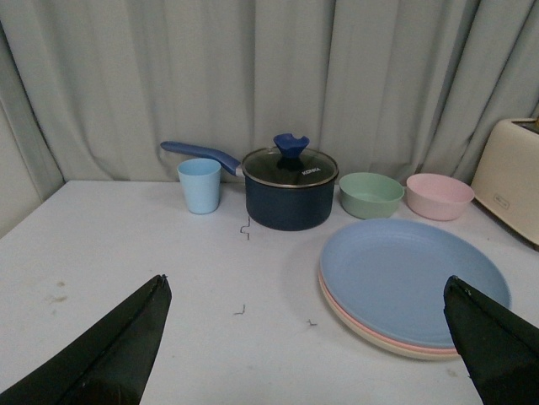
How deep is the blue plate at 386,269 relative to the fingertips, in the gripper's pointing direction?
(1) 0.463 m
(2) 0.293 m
2
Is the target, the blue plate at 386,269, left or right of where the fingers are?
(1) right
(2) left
1
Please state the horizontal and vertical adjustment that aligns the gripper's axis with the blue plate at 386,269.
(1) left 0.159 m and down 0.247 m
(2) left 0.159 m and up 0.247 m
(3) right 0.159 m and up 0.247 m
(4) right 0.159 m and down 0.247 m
4
